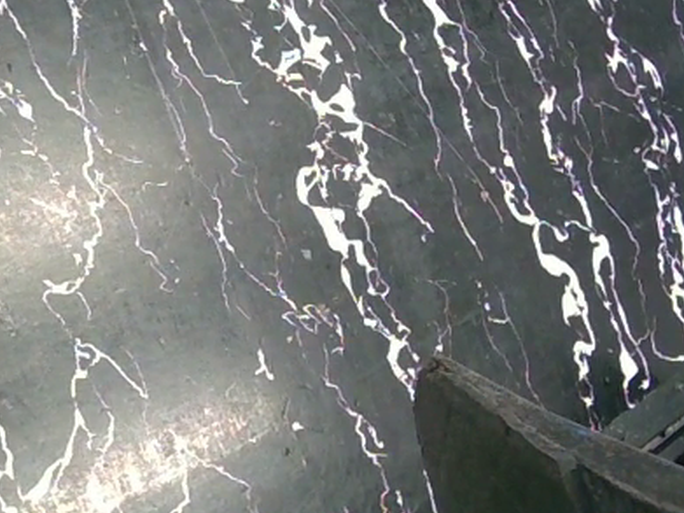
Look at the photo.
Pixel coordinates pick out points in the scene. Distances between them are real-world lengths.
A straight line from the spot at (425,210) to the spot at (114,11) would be 202 mm long.
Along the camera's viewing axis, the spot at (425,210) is 445 mm out.
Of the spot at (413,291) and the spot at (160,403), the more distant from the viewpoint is the spot at (413,291).
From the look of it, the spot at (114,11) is 352 mm from the camera.
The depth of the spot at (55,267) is 316 mm.
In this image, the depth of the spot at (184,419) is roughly 341 mm.
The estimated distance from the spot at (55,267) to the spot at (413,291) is 200 mm.
